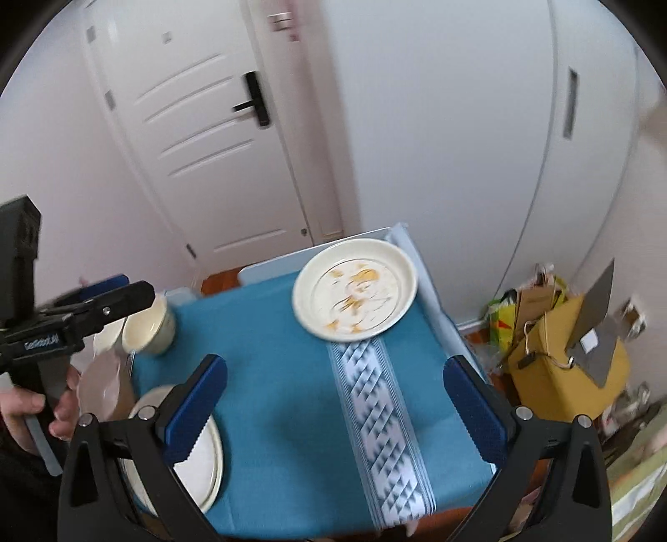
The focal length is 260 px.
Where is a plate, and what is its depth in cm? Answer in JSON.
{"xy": [357, 287], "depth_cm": 39.8}
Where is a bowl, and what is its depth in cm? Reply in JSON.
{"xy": [140, 330], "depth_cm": 38.2}
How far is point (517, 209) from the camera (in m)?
0.56
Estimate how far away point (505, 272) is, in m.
0.79
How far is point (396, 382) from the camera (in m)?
0.31
